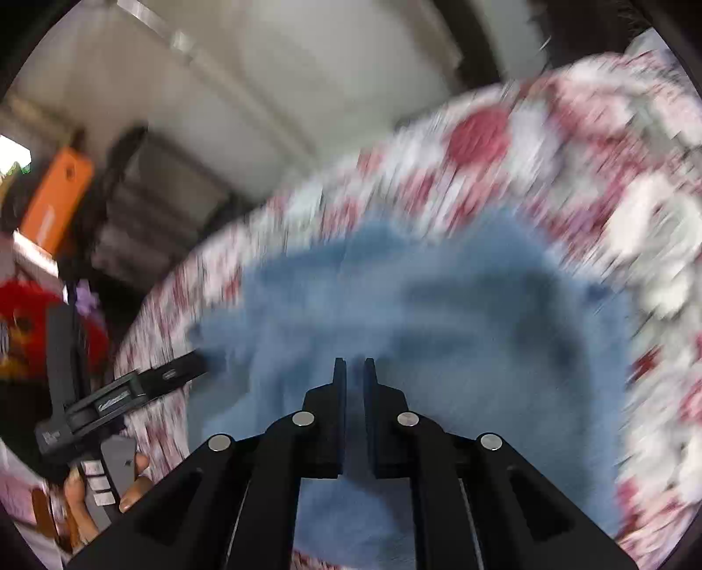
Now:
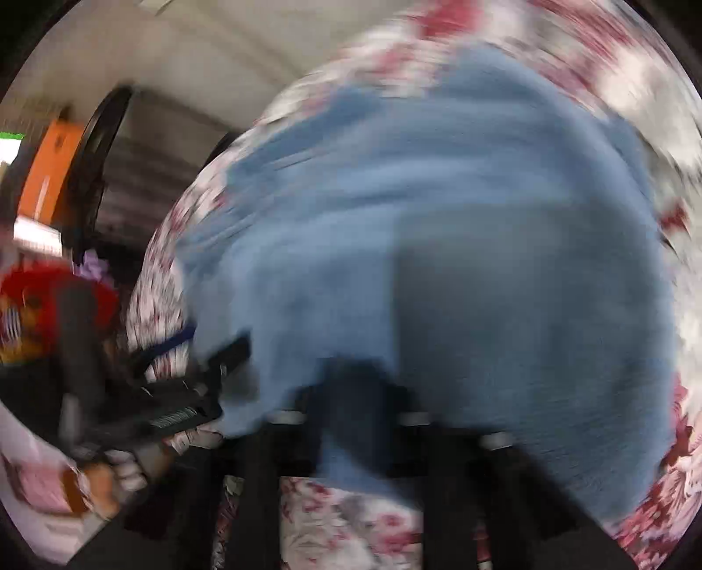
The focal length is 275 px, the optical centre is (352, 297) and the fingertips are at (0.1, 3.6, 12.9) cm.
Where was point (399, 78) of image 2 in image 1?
[424, 214]
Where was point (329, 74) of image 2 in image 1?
[355, 184]
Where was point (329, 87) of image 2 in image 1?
[354, 203]
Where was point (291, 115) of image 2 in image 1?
[312, 219]
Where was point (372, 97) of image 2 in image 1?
[395, 233]
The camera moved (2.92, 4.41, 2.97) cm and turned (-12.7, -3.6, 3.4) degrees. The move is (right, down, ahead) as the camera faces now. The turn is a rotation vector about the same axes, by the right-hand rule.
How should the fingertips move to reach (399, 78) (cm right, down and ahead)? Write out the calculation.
Match in image 1: (424, 214)
Lens distortion: too large to triangulate
Depth ≈ 14.4 cm
Right of the camera ≈ 3.3 cm
Down from the camera ≈ -15.3 cm
Offset = (right, down, depth) − fingertips = (3.3, -15.3, 14.4) − (0.1, 3.6, 12.9) = (3.2, -18.9, 1.5) cm
Would the fingertips close on that exact spot? no
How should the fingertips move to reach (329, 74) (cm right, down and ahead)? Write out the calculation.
Match in image 1: (355, 184)
Lens distortion: too large to triangulate
Depth ≈ 18.8 cm
Right of the camera ≈ -2.1 cm
Down from the camera ≈ -20.3 cm
Offset = (right, down, depth) − fingertips = (-2.1, -20.3, 18.8) − (0.1, 3.6, 12.9) = (-2.2, -23.9, 5.9) cm
Would the fingertips close on that exact spot? no
